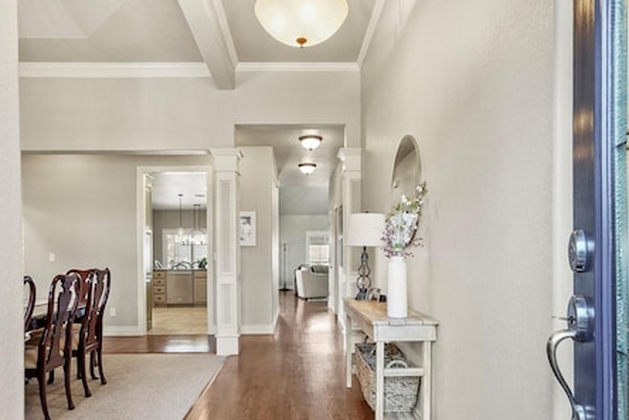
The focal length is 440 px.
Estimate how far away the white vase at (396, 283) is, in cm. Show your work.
Edge pixels: (397, 255), (397, 319)
Real size ≈ 36.5 cm
Apparent size = 319 − 255 = 64 px
Depth = focal length × real size / apparent size = 440 × 36.5 / 64 = 250.9 cm
